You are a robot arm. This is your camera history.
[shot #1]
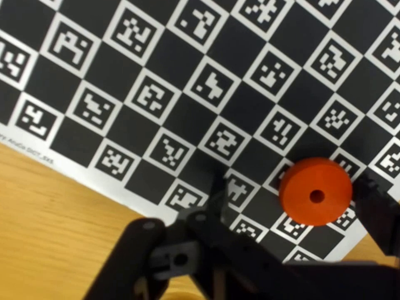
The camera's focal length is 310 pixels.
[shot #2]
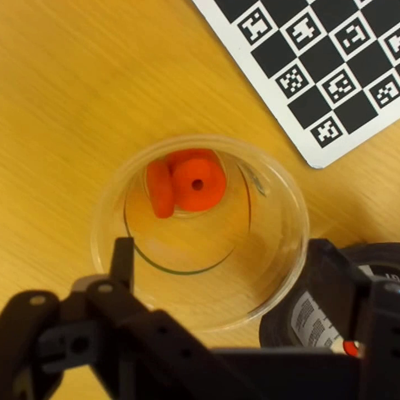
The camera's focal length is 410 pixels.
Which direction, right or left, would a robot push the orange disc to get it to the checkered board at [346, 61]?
Right.
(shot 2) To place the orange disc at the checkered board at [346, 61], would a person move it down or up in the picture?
Up.
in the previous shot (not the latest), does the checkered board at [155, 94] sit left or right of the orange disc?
Left.
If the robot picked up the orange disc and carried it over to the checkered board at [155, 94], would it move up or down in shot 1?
Up.
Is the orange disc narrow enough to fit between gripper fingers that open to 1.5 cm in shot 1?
No.
